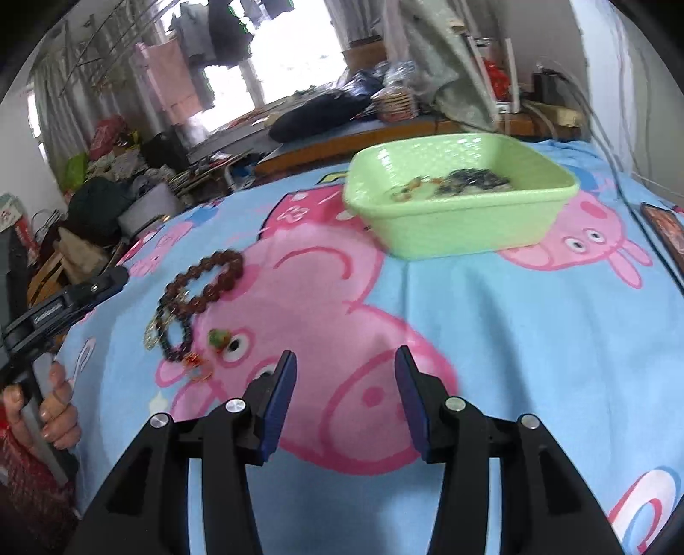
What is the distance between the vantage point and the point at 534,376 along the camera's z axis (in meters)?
0.098

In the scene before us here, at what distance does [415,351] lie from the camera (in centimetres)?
13.1

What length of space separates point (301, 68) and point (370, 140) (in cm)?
169.9

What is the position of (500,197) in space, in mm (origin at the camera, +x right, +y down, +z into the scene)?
(86, -51, 119)

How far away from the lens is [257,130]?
163.7 cm

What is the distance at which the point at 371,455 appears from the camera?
0.100 meters

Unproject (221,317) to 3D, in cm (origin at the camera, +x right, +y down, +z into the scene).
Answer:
(-10.1, 2.1, 19.9)

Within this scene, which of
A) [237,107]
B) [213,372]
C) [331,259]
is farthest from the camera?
[237,107]

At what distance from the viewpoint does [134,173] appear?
60.95 inches

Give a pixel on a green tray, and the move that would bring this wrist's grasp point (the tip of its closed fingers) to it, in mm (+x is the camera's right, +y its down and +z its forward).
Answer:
(457,230), offset (69, -74, 19)

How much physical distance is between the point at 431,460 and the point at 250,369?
12.4 centimetres

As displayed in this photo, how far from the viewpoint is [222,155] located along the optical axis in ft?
4.958

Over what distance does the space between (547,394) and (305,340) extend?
0.138 metres

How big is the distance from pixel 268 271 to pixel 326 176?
9.31 inches

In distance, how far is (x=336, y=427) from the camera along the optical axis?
114 mm

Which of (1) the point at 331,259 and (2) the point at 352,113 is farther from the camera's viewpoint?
(2) the point at 352,113

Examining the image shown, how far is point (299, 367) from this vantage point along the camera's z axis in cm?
14.5

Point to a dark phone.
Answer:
[664,235]

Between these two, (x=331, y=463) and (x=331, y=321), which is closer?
(x=331, y=463)
